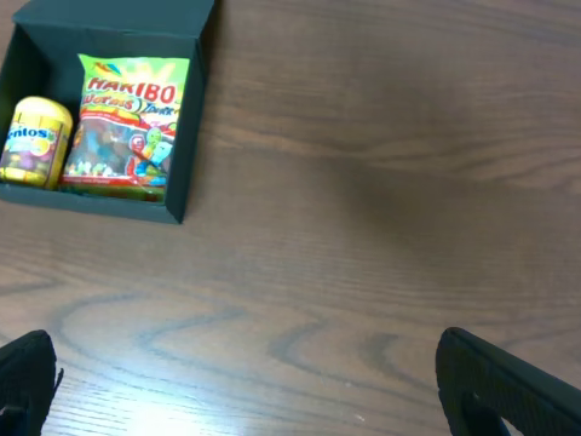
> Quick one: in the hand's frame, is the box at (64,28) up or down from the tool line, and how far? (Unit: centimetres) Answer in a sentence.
You'd move 8.1 cm up.
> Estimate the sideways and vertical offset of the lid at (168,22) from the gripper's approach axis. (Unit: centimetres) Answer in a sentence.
Move 7.6 cm left and 8.6 cm up.
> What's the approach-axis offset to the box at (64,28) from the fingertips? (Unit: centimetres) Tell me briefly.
Something like 37.8 cm.
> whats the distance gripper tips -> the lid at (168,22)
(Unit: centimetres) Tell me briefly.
39.9 cm, roughly.
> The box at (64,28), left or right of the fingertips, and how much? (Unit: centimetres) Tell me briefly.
18.5 cm left.
